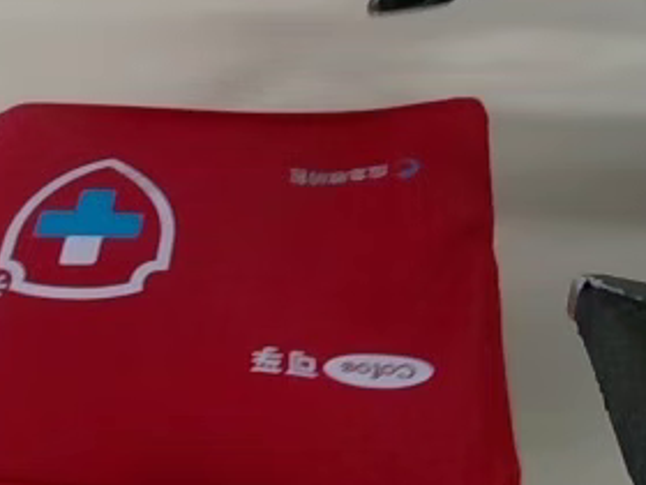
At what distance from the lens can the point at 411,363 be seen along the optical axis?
10.01 inches

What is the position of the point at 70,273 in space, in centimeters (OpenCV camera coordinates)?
(-7.8, 1.0, 27.2)

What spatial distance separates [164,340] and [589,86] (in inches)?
10.77

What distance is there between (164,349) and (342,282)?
0.187 feet

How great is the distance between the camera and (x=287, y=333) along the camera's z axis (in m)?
0.260

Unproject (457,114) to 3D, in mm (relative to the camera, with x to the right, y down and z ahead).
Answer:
(44, -43, 311)

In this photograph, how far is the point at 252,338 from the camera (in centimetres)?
25.8

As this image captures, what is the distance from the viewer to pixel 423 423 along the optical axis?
0.243 meters

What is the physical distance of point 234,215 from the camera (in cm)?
29.0

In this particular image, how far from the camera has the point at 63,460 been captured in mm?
236

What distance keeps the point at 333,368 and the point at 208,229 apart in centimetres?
6.4

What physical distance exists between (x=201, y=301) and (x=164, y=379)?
0.029 meters

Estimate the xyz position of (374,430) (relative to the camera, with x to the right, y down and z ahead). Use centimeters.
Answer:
(1.3, 4.9, 24.1)

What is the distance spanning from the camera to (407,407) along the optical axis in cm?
24.5

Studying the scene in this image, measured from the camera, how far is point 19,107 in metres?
0.325

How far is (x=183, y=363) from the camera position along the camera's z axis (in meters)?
0.252

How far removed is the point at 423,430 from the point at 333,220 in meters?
0.077
